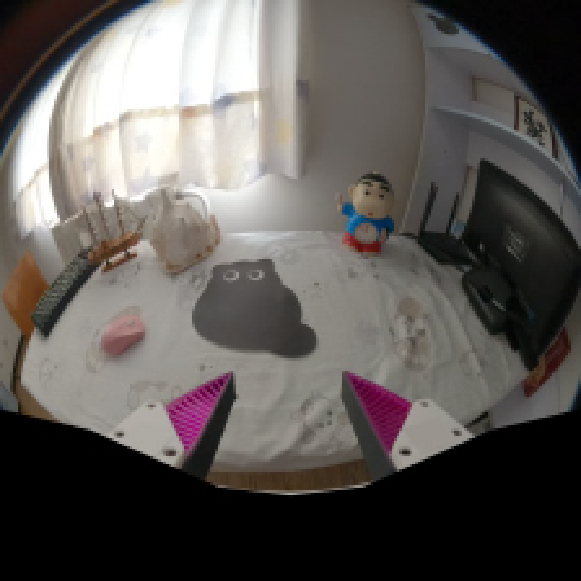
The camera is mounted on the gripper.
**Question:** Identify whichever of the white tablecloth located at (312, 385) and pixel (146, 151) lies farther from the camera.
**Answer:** pixel (146, 151)

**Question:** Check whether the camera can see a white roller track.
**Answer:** no

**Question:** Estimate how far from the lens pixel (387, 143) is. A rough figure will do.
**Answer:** 66 centimeters

